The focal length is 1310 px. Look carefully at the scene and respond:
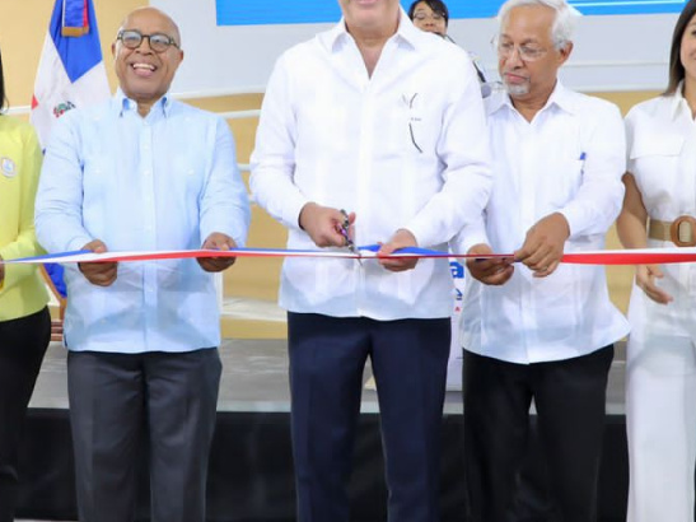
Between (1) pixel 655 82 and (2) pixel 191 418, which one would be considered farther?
(1) pixel 655 82

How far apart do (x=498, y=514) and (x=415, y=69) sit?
43.4 inches

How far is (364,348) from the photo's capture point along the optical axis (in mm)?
3082

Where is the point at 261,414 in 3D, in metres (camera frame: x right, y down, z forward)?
(-0.29, 0.50, 4.37)

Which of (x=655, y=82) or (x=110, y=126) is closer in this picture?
(x=110, y=126)

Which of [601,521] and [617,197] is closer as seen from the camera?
[617,197]

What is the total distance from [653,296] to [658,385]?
0.67ft

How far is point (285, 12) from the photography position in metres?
5.79

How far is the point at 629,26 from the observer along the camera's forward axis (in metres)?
5.74

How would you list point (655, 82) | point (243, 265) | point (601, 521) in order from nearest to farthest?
point (601, 521) → point (655, 82) → point (243, 265)

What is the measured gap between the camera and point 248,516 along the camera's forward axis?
4.38m

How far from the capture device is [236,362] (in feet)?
17.9

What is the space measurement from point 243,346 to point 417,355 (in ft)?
9.76

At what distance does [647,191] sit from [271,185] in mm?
900

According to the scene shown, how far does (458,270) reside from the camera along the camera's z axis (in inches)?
209

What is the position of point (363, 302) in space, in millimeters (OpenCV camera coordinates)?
(35, 94, 3011)

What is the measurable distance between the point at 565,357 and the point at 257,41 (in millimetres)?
3098

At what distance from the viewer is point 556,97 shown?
3144 mm

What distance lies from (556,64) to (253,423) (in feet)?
5.95

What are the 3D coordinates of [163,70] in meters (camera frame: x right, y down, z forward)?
(-0.45, -0.46, 3.14)

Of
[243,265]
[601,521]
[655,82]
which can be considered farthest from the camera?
[243,265]

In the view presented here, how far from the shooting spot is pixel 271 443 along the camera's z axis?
4.37m

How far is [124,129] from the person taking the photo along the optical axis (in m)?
3.15
